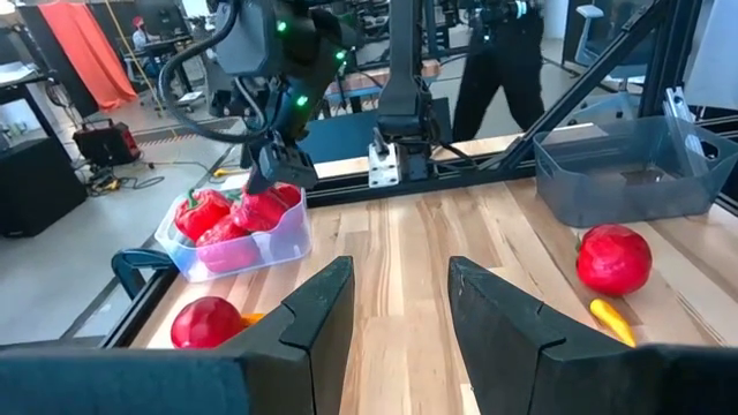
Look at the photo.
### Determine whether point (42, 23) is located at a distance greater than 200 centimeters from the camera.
Yes.

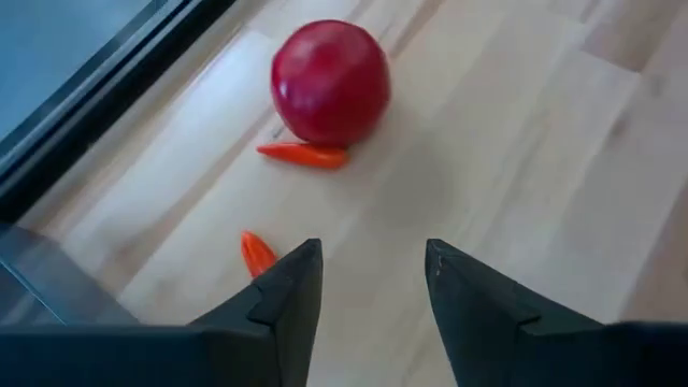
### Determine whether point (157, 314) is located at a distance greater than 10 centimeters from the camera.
Yes.

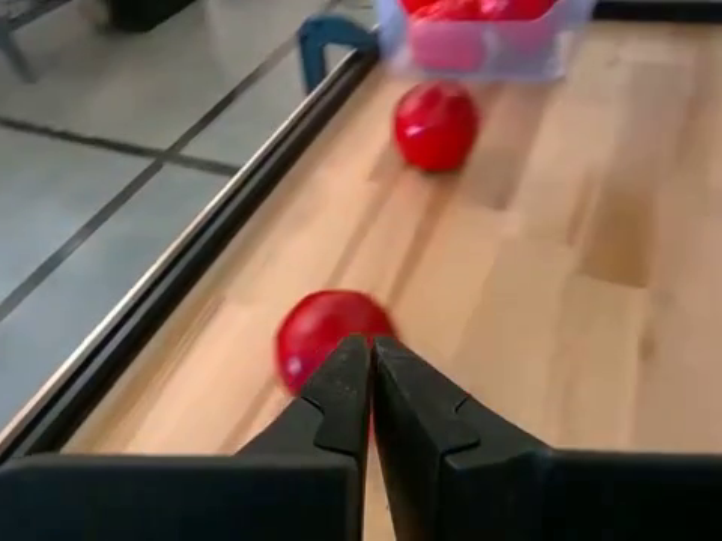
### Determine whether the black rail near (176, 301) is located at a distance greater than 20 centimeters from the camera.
Yes.

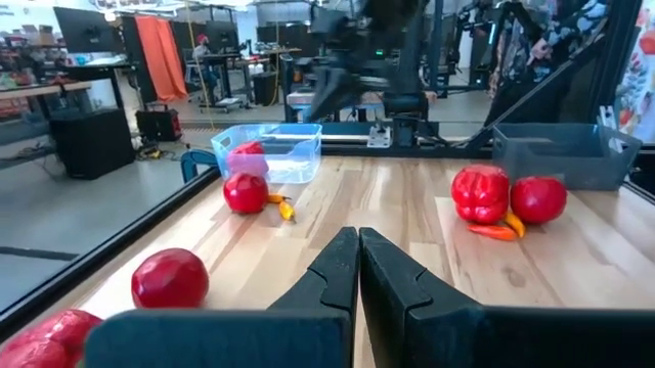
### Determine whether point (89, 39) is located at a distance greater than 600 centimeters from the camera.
No.

